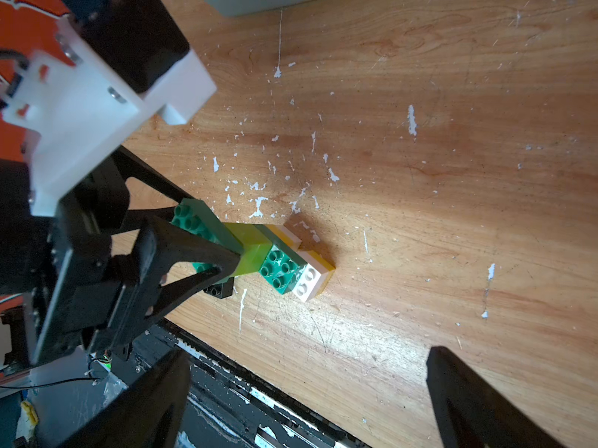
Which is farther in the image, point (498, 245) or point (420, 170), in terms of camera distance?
point (420, 170)

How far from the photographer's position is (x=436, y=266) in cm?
21.8

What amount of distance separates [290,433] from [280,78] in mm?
388

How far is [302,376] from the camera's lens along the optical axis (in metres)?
0.279

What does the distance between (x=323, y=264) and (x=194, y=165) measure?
0.246 m

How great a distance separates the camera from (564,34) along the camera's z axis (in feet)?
0.590

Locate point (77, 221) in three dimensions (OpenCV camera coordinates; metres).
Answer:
(-0.102, -0.001, 0.120)

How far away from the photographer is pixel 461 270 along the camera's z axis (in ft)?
0.685

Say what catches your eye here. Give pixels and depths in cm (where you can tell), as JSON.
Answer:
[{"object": "giraffe", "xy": [255, 247], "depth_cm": 21.9}, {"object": "loose black lego brick", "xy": [220, 288]}]

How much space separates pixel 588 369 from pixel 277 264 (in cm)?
23.8

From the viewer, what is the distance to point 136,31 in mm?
111

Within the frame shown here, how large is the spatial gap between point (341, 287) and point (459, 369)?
0.183m

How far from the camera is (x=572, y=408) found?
0.174 m

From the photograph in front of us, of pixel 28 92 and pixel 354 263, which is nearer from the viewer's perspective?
pixel 28 92

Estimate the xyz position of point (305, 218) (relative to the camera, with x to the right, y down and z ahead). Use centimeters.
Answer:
(0.8, -0.7, 28.3)

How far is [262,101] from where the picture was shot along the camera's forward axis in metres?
0.318

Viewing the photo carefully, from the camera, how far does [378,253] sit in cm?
24.3
